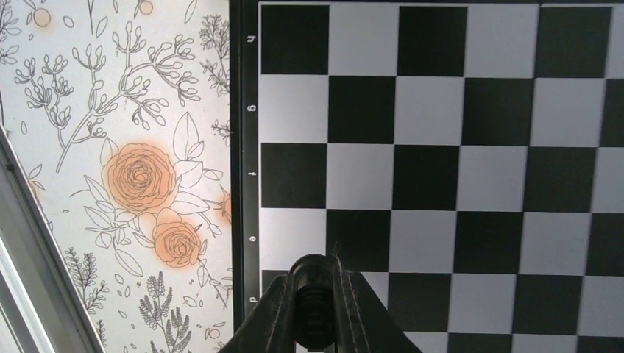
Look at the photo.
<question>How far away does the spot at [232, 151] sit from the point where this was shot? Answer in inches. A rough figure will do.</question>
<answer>Approx. 6 in</answer>
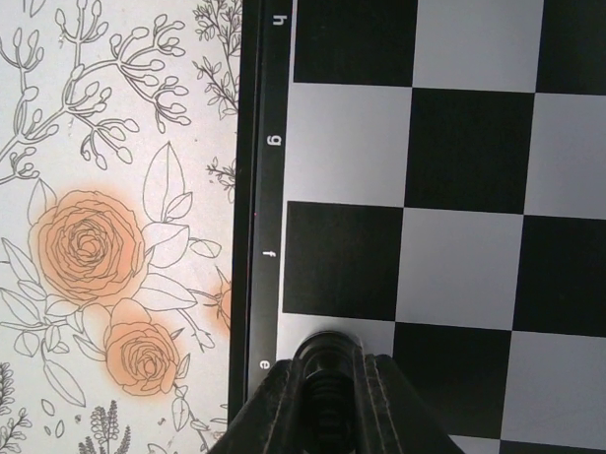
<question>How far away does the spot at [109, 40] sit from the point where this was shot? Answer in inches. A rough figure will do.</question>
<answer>Approx. 5 in</answer>
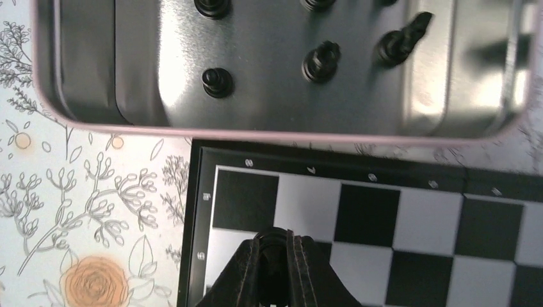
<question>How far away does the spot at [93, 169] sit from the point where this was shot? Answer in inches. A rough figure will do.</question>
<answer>Approx. 6 in</answer>
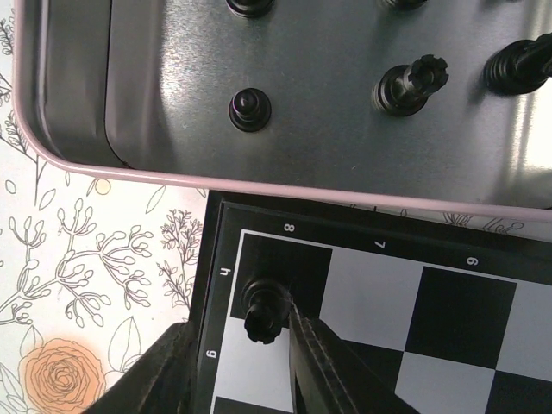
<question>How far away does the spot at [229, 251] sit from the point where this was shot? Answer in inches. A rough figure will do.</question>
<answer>Approx. 5 in</answer>
